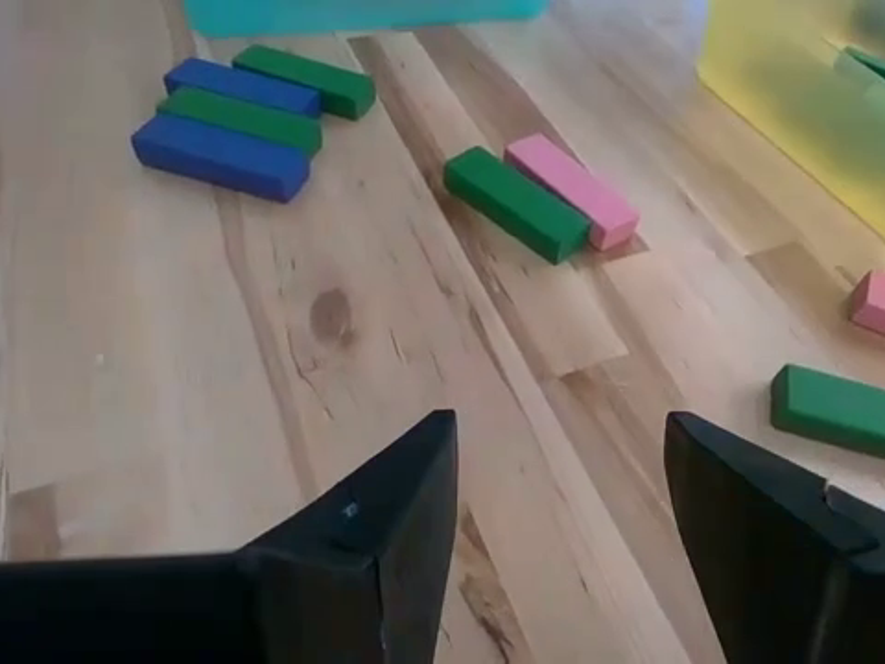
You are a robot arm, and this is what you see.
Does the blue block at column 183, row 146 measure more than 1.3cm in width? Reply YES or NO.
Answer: YES
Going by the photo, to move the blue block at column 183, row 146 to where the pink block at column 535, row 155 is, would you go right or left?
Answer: right
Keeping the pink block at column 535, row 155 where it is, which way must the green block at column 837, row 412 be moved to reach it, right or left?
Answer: left
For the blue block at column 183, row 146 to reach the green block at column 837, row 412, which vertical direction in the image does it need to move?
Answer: down
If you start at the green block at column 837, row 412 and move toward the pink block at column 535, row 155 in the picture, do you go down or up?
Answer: up
